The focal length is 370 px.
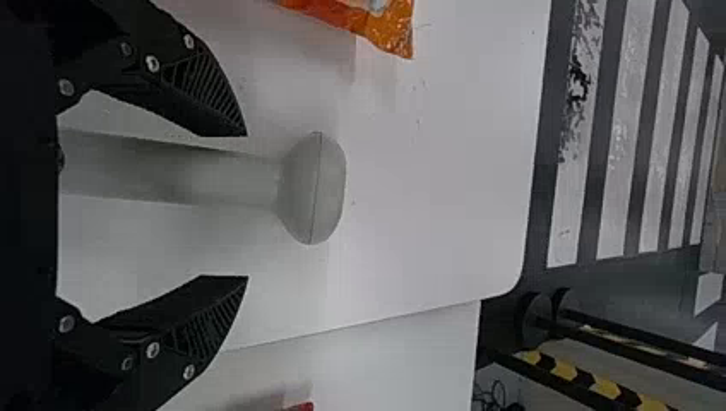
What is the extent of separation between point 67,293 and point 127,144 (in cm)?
8.5

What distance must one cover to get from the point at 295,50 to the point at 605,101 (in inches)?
109.66

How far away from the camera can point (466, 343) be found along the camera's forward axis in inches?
19.41

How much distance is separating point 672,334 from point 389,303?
5495 millimetres

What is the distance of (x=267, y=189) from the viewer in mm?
258

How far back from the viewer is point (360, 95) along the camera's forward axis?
11.77 inches

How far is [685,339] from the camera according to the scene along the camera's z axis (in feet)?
15.686

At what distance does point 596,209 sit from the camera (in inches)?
99.69

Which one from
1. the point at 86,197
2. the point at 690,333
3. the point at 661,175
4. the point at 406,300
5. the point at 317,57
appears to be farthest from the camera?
the point at 690,333

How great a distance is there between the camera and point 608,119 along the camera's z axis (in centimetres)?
250.7

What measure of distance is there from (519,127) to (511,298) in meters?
1.696

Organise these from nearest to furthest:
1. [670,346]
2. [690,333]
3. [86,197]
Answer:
[86,197] → [670,346] → [690,333]

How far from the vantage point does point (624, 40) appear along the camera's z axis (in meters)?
2.539

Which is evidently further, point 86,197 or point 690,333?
point 690,333

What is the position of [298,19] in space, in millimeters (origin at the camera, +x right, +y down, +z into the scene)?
(-49, -129, 260)

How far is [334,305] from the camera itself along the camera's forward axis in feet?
0.989

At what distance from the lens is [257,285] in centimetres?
25.9

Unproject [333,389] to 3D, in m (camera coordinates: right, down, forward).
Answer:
(-0.035, 0.183, 0.364)

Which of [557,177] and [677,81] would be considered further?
[677,81]

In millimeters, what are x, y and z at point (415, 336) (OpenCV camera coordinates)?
(54, 154, 431)

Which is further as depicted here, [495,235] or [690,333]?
[690,333]

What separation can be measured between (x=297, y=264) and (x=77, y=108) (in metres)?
0.161

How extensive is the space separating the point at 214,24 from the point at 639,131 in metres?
3.530
